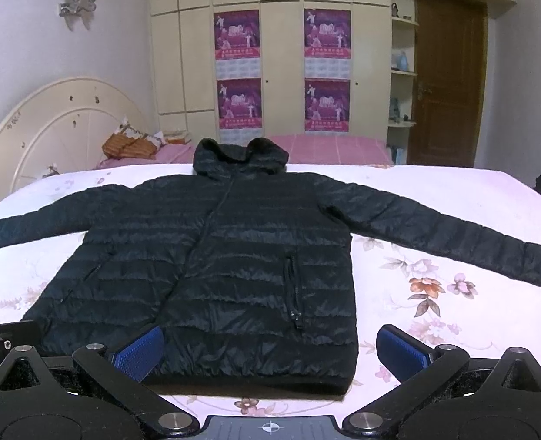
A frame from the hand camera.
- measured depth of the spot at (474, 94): 285 cm
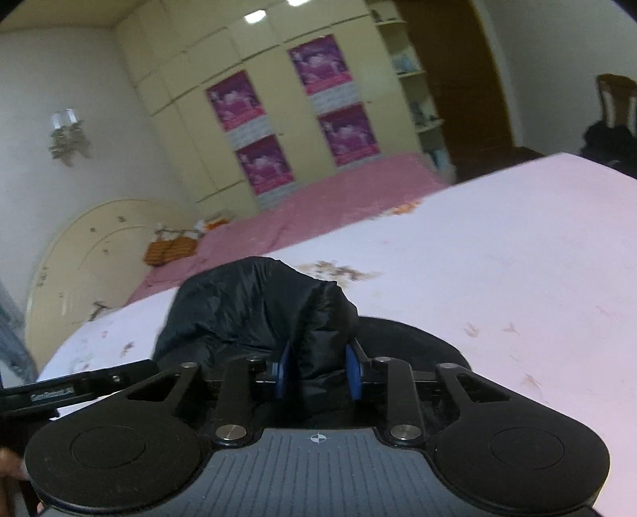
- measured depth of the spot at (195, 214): 254 cm
